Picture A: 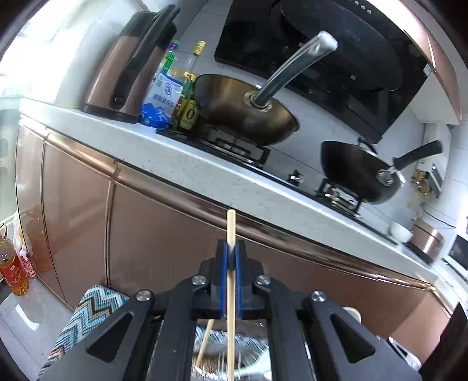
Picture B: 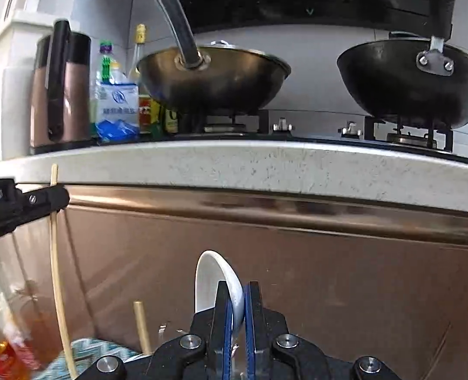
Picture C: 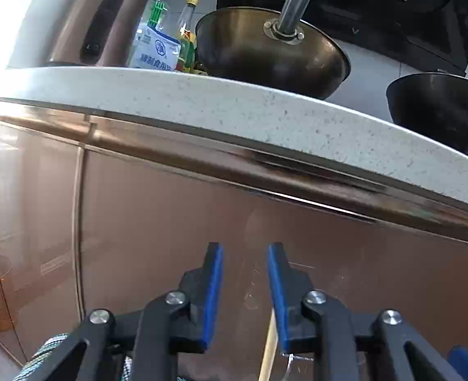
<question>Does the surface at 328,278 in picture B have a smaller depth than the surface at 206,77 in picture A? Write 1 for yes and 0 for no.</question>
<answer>1</answer>
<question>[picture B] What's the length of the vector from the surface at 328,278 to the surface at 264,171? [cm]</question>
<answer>13.0</answer>
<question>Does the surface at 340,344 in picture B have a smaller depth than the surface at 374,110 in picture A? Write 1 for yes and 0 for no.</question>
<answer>1</answer>
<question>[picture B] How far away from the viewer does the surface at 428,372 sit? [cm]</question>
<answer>23.3</answer>
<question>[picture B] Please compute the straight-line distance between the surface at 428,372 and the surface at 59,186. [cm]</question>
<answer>48.5</answer>
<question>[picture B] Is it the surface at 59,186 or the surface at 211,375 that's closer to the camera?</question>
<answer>surface at 211,375</answer>
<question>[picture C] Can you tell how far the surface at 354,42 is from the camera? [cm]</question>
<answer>64.8</answer>
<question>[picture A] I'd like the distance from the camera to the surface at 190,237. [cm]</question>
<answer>25.9</answer>
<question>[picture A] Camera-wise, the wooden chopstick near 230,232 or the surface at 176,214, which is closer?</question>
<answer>wooden chopstick near 230,232</answer>
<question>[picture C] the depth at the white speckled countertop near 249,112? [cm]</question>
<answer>19.2</answer>
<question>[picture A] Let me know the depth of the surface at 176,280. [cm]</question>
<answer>28.8</answer>
